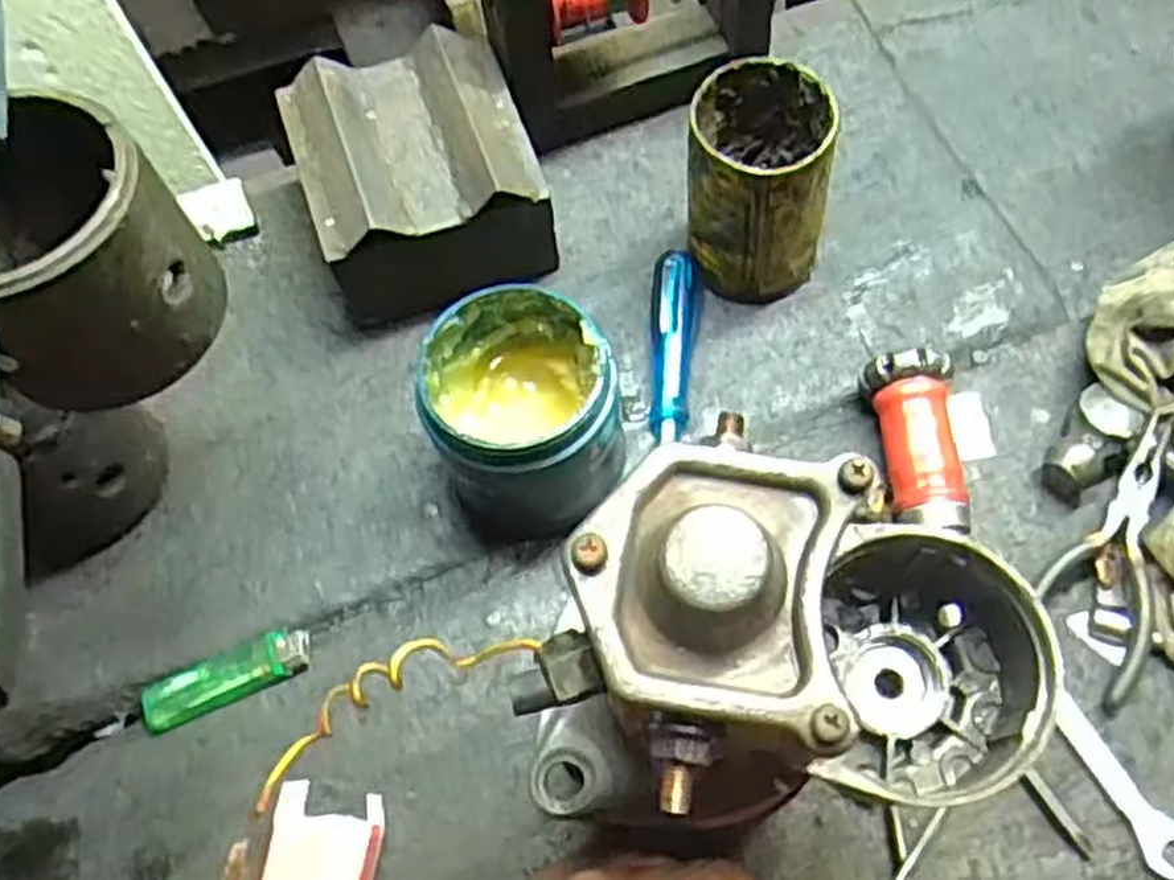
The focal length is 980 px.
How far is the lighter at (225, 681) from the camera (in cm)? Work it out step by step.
Edge pixels: (140, 715), (309, 641)
Physical size ≈ 9.0 cm
Apparent size = √((309 - 140)² + (715 - 641)²) = 184 px
Distance = focal length × physical size / apparent size = 980 × 9.0 / 184 = 47.9 cm
